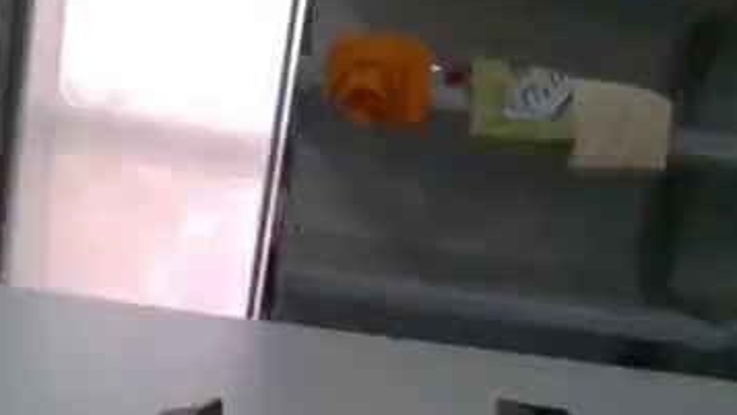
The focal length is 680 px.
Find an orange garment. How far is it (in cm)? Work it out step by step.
Pixel: (374, 73)
Edge pixels: (321, 79), (430, 79)
Apparent size = 430 - 321 = 109 px
Physical size ≈ 18.7 cm
Distance = focal length × physical size / apparent size = 680 × 18.7 / 109 = 116.7 cm
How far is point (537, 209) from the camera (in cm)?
161.9
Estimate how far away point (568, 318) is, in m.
1.25
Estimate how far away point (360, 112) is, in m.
1.16
